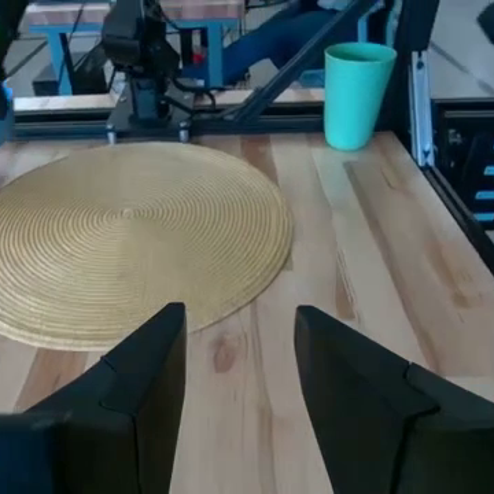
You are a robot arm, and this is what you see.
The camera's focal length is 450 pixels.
Would tapping the green cup from the right move it closer to the middle of the image? Yes
Would taping a card over the left half of the image leave the green cup mostly uncovered? Yes
